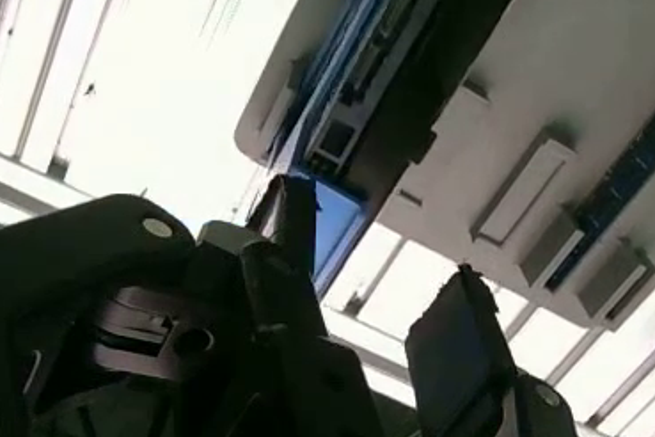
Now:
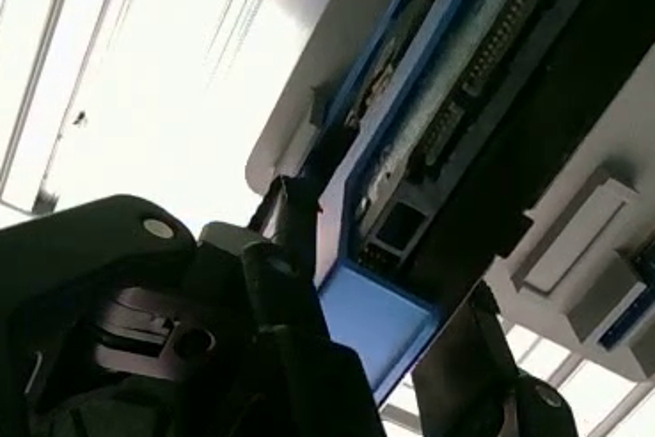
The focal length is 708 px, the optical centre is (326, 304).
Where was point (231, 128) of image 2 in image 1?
[221, 97]
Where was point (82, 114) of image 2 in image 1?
[91, 86]
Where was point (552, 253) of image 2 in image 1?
[503, 207]
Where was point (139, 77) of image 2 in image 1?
[141, 52]
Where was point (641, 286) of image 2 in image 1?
[579, 234]
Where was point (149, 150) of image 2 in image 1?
[150, 117]
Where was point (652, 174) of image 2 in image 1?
[589, 137]
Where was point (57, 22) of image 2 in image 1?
[71, 4]
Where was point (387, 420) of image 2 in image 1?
[363, 364]
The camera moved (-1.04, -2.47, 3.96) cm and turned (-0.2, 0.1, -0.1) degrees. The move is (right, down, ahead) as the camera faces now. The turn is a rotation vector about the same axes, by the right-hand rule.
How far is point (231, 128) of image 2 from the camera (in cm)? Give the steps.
Same point in image 1: (221, 97)
Lens distortion: small
Corrected for the turn = (221, 97) rotated by (0.2, -0.1, 0.1) degrees = (220, 94)
Parallax in y = 94 - 128 = -34 px
Pixels from centre = 94 - 304 = -210 px
Depth = (focal length * move down - pixels from centre * move ahead) / parallax = (708 * (-2.47) - (-210) * 3.96) / (-34) = (-1748.76 - (-831.6)) / (-34) = -917.16 / (-34) = 27.0 cm
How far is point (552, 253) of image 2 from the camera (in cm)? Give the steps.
Same point in image 1: (503, 207)
Lens distortion: small
Corrected for the turn = (503, 207) rotated by (0.2, -0.1, 0.1) degrees = (502, 205)
Parallax in x = 502 - 552 = -50 px
Pixels from centre = 502 - 326 = 176 px
Depth = (focal length * move right - pixels from centre * move ahead) / parallax = (708 * (-1.04) - 176 * 3.96) / (-50) = (-736.32 - 696.96) / (-50) = -1433.28 / (-50) = 28.7 cm
